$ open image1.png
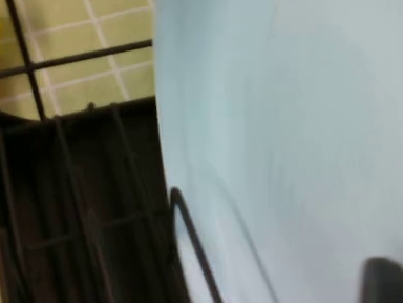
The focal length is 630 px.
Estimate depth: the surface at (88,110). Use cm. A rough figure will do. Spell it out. thirty-four centimetres
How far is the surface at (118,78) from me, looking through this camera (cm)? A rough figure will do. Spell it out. thirty-eight centimetres
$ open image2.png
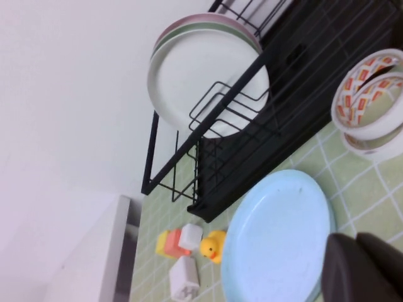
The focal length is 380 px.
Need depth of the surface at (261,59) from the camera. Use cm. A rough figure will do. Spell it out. forty-three centimetres
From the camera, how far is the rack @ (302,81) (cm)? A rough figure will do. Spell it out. fifty-four centimetres
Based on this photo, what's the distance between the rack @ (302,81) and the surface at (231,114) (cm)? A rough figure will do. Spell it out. twelve centimetres
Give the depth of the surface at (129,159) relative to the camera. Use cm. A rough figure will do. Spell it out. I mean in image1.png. thirty-two centimetres
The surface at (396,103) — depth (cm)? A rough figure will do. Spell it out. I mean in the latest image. thirty-six centimetres
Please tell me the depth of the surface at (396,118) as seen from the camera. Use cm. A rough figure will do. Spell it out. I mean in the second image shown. thirty-seven centimetres
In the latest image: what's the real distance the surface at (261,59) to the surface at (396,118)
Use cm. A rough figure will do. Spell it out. fifteen centimetres
